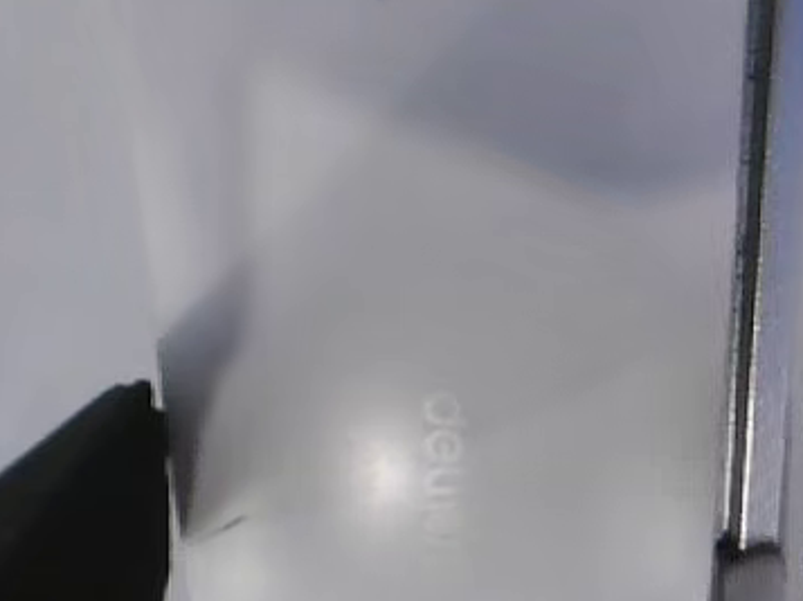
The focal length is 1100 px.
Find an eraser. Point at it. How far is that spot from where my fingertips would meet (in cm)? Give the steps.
Where the fingertips would meet: at (487, 449), depth ~ 12.1 cm
Eraser: at (426, 100), depth ~ 10.9 cm
Forward = object depth - fingertip depth = 10.9 - 12.1 = -1.2 cm
Right of the fingertips ~ -0.6 cm
Down from the fingertips ~ -3.7 cm
Straight-line distance = sqrt(forward**2 + right**2 + down**2) = sqrt((-1.2)**2 + (-0.6)**2 + (-3.7)**2) = 3.9 cm
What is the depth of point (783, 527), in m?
0.162
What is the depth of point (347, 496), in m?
0.122
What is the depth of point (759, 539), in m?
0.159
